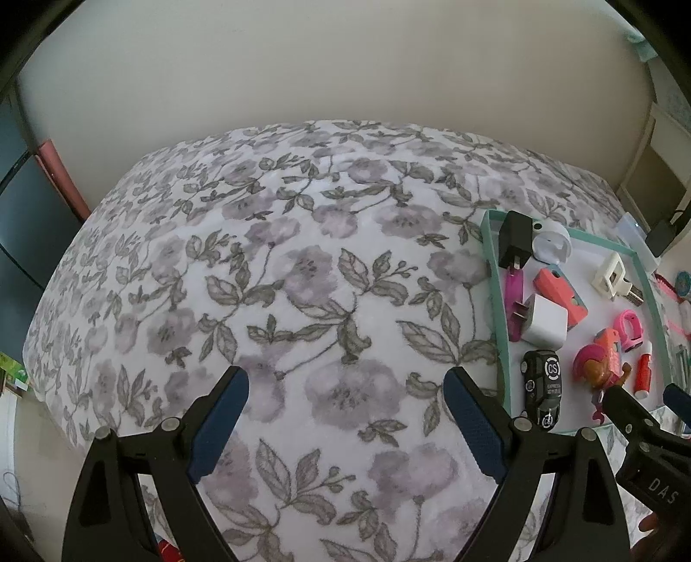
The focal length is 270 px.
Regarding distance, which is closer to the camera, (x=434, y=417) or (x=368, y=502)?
(x=368, y=502)

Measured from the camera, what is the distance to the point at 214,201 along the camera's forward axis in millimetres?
346

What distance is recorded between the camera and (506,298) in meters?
0.216

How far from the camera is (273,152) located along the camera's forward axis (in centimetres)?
40.0

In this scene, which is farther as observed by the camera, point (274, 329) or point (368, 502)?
point (274, 329)

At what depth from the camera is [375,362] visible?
0.210 m

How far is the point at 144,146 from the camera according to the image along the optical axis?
1.828ft

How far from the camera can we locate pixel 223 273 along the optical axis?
271 mm

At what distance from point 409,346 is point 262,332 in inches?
5.09

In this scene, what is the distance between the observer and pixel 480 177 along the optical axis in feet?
1.004

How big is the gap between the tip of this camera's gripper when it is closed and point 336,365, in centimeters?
8.3

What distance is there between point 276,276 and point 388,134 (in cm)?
33.1

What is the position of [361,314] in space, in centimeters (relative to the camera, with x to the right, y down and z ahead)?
(1.5, 1.5, 23.3)

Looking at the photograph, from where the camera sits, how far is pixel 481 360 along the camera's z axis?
0.201 meters

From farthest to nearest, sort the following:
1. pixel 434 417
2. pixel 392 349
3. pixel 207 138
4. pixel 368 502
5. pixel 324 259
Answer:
pixel 207 138, pixel 324 259, pixel 392 349, pixel 434 417, pixel 368 502

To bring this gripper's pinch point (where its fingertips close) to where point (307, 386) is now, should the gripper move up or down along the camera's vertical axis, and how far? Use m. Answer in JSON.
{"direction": "down", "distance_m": 0.037}

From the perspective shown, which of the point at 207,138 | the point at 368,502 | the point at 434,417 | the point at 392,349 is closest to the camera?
the point at 368,502

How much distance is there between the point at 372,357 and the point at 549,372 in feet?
0.494

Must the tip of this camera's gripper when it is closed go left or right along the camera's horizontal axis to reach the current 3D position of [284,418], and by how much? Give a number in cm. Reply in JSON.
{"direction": "left", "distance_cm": 4.7}

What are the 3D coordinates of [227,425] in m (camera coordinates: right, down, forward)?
(-0.043, 0.048, 0.084)

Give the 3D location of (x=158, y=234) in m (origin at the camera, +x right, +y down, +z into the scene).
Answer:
(-0.285, -0.096, 0.327)

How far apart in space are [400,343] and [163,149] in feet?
2.600

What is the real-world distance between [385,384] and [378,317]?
0.195ft

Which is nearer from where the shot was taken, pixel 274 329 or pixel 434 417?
pixel 434 417

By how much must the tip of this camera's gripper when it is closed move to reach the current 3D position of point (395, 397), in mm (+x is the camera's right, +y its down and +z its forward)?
(40, 44, 64)

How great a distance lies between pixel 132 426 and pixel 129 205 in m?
0.460

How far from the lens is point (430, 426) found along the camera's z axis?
7.04 inches
